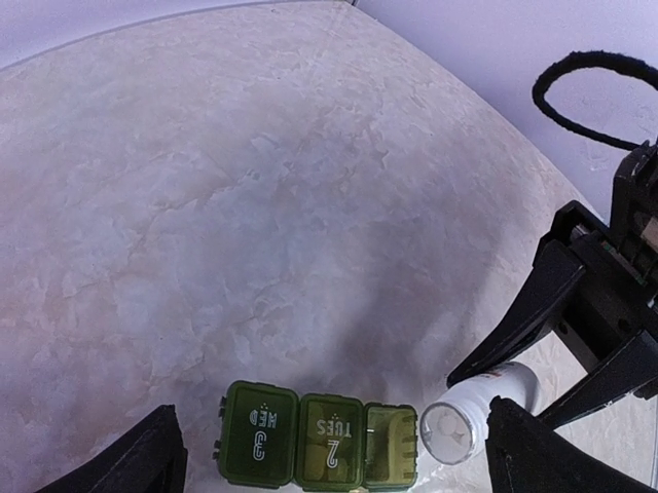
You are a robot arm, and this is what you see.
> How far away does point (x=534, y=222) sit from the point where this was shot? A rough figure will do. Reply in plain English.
That's 34cm.
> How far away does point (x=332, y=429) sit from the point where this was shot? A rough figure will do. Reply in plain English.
That's 13cm.
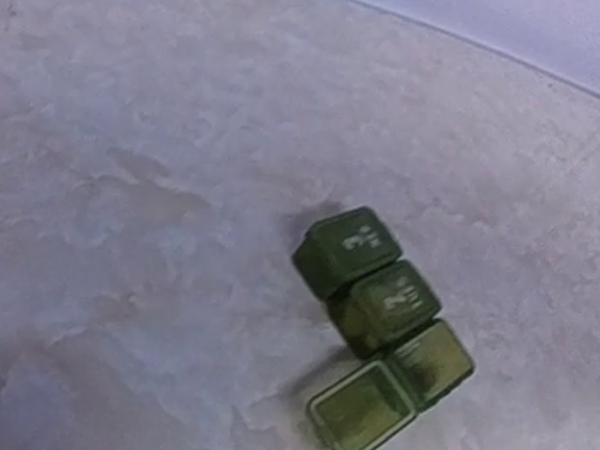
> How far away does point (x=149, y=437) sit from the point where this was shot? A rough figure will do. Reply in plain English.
That's 19cm.
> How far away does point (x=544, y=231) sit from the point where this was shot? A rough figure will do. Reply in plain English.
That's 40cm.
